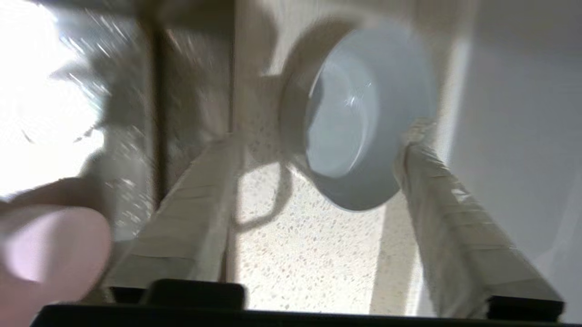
(1) 16 centimetres — is the spot at (129, 205) closer than that to the camera?
A. Yes B. No
Solution: B
(2) Going by depth from the camera, is the spot at (257, 112) the nearer one relative to the spot at (27, 104)?
A. Yes B. No
Solution: A
(3) From the spot at (27, 104), how far is the spot at (114, 106)?
A. 16.1 centimetres B. 7.6 centimetres
Solution: B
(4) More than 53 centimetres between the camera and the spot at (37, 119)?
A. Yes B. No
Solution: B
(5) The spot at (114, 106) — depth?
A. 33.6 centimetres B. 16.6 centimetres
Solution: A
(6) Check whether the distance from the camera to the spot at (97, 138) is below 60 centimetres.
A. Yes B. No
Solution: A
